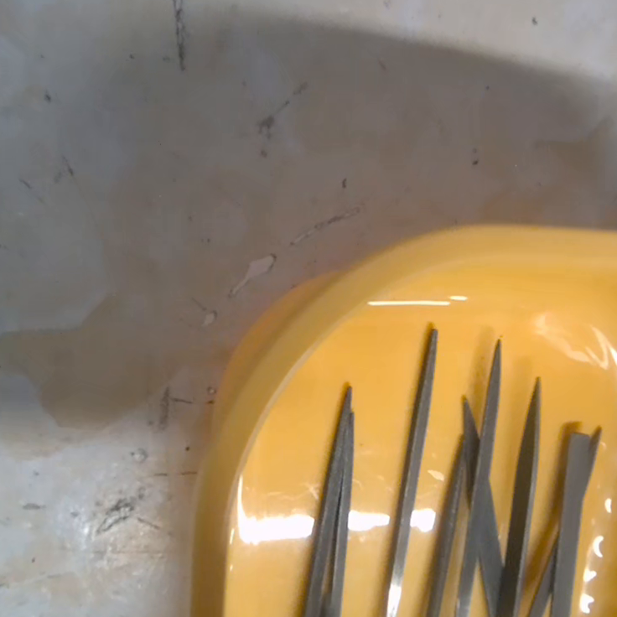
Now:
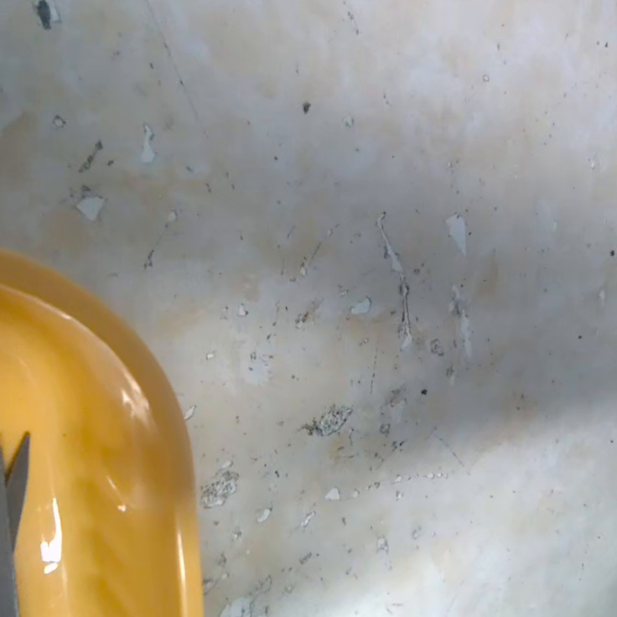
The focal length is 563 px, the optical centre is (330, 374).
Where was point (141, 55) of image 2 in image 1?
out of view
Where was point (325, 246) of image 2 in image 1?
out of view
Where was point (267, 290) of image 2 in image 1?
out of view
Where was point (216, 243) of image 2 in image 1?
out of view
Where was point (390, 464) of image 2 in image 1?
out of view
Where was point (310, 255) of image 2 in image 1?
out of view
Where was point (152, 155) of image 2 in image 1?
out of view
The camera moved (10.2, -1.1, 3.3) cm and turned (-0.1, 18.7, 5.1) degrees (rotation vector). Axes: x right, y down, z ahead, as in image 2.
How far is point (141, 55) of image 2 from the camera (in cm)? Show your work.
Same point in image 1: out of view, so can't triangulate
Depth ≈ 16.8 cm
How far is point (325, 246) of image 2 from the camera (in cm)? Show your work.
Same point in image 1: out of view, so can't triangulate
Depth ≈ 22.0 cm
